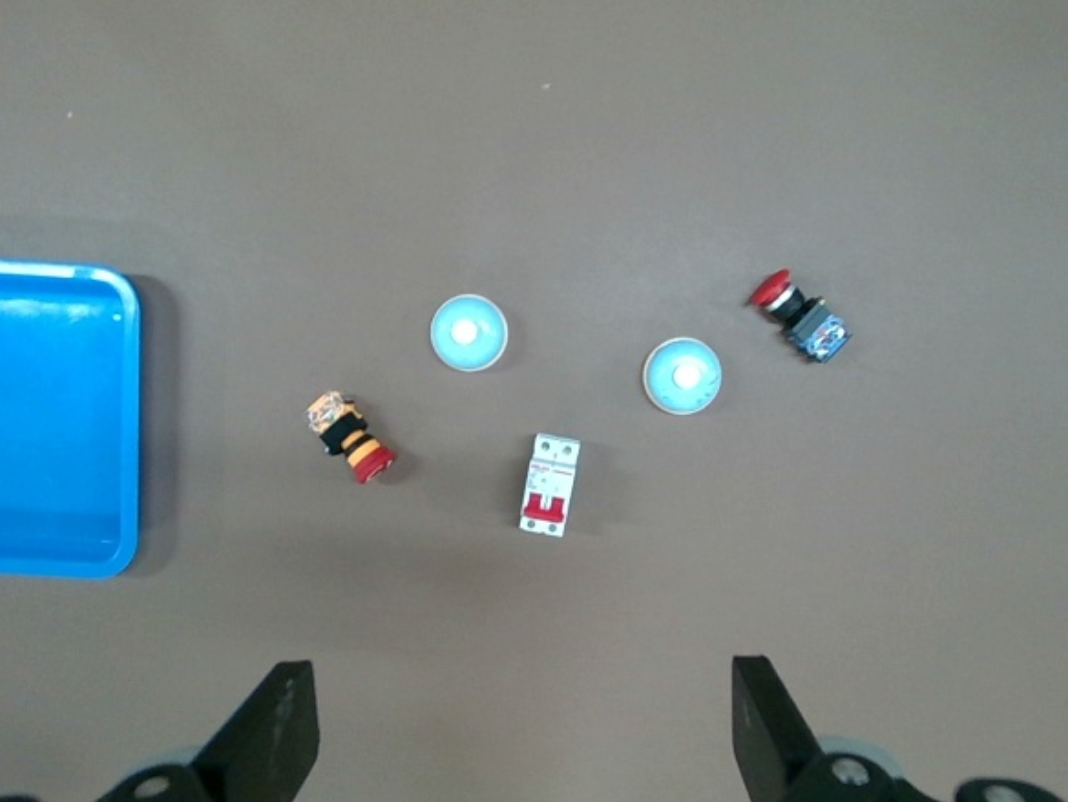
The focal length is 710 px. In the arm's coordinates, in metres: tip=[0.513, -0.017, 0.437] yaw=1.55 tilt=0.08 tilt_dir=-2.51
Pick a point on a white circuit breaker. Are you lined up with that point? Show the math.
White circuit breaker: pixel (555, 455)
Going straight down, the gripper lands at: (575, 461)
Offset right in the picture ≈ -0.016 m
Offset up in the picture ≈ 0.005 m
Picture right, in the arm's axes = (cos(yaw), sin(yaw)) = (cos(1.55), sin(1.55)) = (0.021, 1.000)
Picture up, in the arm's axes = (-sin(yaw), cos(yaw)) = (-1.000, 0.021)
Move = offset right * picture right + offset up * picture up = -0.016 * (0.021, 1.000) + 0.005 * (-1.000, 0.021) = (-0.005, -0.016) m
New position = tip + move = (0.513, -0.017) + (-0.005, -0.016) = (0.508, -0.033) m
Length of the move = sqrt((-0.005)^2 + (-0.016)^2) = 0.017 m
Lined up (within 0.02 m)? 0.017 < 0.02, so yes
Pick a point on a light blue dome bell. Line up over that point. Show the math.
Light blue dome bell: pixel (470, 329)
Going straight down, the gripper lands at: (575, 461)
Offset right in the picture ≈ -0.082 m
Offset up in the picture ≈ 0.105 m
Picture right, in the arm's axes = (cos(yaw), sin(yaw)) = (cos(1.55), sin(1.55)) = (0.021, 1.000)
Picture up, in the arm's axes = (-sin(yaw), cos(yaw)) = (-1.000, 0.021)
Move = offset right * picture right + offset up * picture up = -0.082 * (0.021, 1.000) + 0.105 * (-1.000, 0.021) = (-0.107, -0.080) m
New position = tip + move = (0.513, -0.017) + (-0.107, -0.080) = (0.406, -0.097) m
Length of the move = sqrt((-0.107)^2 + (-0.080)^2) = 0.134 m
Lined up before moving (within 0.02 m)? 0.134 >= 0.02, so no
